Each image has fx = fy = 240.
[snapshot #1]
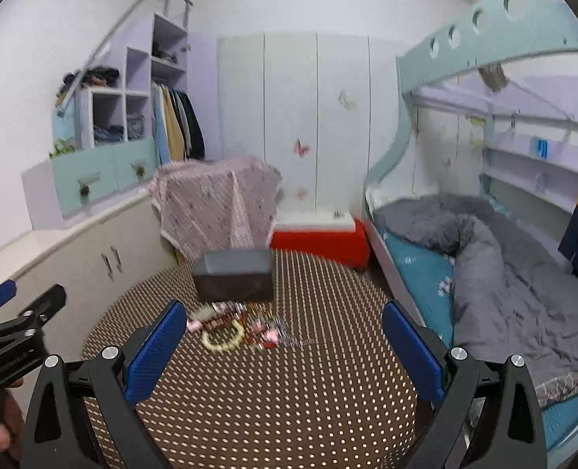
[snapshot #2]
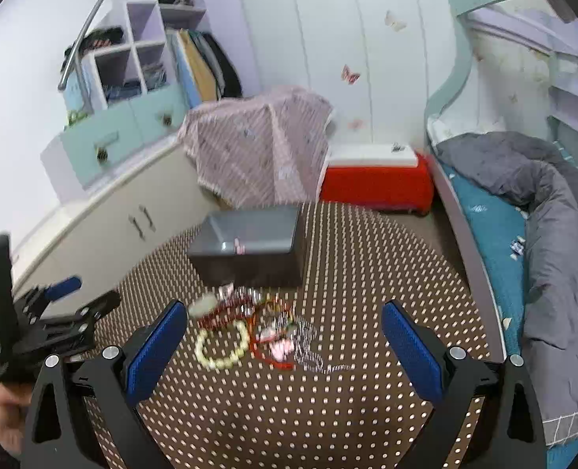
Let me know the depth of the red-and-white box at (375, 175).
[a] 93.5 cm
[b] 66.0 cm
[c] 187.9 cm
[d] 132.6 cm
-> d
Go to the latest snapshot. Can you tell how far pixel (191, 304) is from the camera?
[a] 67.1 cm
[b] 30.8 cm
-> b
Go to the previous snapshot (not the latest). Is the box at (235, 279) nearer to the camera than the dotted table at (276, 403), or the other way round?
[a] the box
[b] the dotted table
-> b
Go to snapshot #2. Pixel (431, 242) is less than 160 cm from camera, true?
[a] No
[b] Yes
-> b
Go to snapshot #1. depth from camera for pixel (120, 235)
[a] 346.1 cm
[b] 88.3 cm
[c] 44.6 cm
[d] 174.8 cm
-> b
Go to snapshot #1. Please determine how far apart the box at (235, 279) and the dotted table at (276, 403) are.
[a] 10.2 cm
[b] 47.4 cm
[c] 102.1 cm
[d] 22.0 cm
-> d
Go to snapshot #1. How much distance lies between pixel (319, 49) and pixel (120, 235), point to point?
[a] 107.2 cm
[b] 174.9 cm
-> b
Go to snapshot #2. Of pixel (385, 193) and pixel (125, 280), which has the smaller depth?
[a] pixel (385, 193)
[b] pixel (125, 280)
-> b
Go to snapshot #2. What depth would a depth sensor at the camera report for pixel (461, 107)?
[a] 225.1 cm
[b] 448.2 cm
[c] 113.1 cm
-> c
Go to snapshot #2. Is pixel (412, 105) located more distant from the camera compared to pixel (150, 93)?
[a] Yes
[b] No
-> a
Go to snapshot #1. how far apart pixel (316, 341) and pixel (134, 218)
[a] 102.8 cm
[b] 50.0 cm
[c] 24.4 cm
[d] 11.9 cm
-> a
